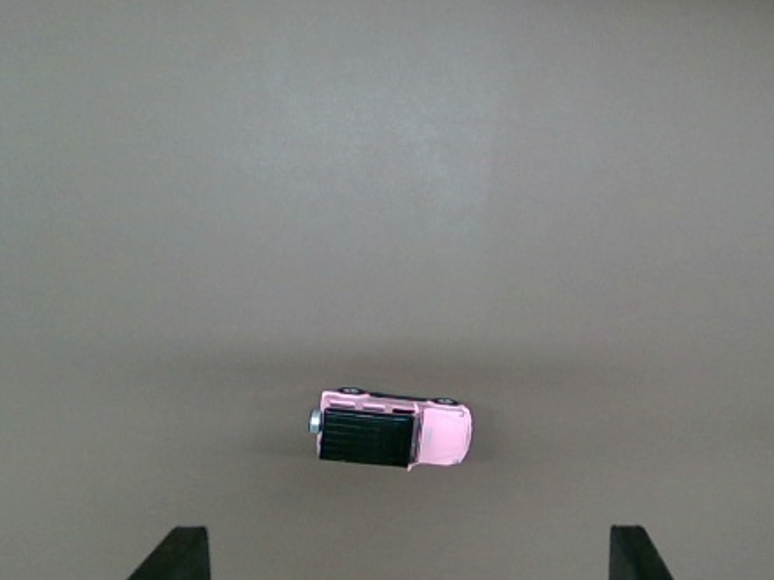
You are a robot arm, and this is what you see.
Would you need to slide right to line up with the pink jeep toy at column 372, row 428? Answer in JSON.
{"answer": false}
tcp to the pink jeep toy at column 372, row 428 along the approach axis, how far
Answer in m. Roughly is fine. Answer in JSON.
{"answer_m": 0.36}
